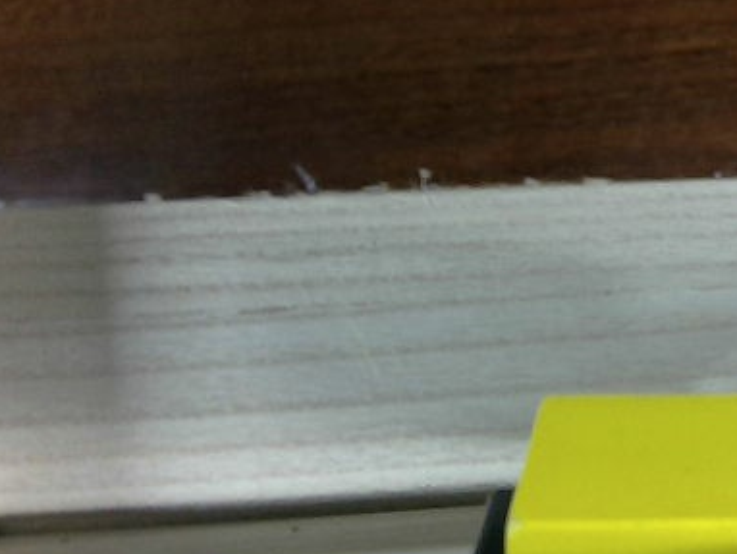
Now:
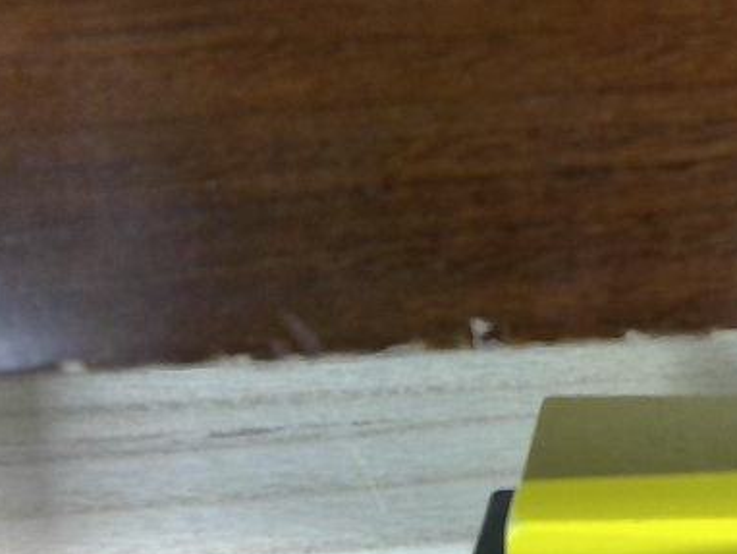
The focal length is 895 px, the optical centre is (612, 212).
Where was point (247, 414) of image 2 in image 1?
[269, 294]
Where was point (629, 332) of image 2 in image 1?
[527, 179]
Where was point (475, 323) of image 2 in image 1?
[421, 171]
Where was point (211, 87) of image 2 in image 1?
[244, 9]
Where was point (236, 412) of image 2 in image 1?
[260, 293]
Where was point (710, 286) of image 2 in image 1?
[583, 147]
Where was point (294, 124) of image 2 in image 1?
[299, 34]
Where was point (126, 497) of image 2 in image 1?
[174, 359]
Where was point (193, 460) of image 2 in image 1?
[226, 331]
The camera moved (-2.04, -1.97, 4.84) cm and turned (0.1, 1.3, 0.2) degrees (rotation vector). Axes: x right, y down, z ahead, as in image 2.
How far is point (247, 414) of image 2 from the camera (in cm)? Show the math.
In image 1: (269, 294)
Lens distortion: small
With the camera's turn undone = (269, 294) rotated by (-0.1, -1.3, -0.2) degrees = (246, 298)
Disparity in y = 298 - 414 = -116 px
Pixels from centre = 298 - 212 = 86 px
Depth = (focal length * move down - pixels from centre * move ahead) / disparity = (895 * (-1.97) - 86 * 4.84) / (-116) = (-1763.15 - 416.24) / (-116) = -2179.39 / (-116) = 18.8 cm
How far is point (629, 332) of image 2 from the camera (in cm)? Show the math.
In image 1: (527, 179)
Lens distortion: small
With the camera's turn undone = (527, 179) rotated by (-0.1, -1.3, -0.2) degrees = (506, 181)
Disparity in y = 181 - 332 = -151 px
Pixels from centre = 181 - 212 = -31 px
Depth = (focal length * move down - pixels from centre * move ahead) / disparity = (895 * (-1.97) - (-31) * 4.84) / (-151) = (-1763.15 - (-150.04)) / (-151) = -1613.11 / (-151) = 10.7 cm
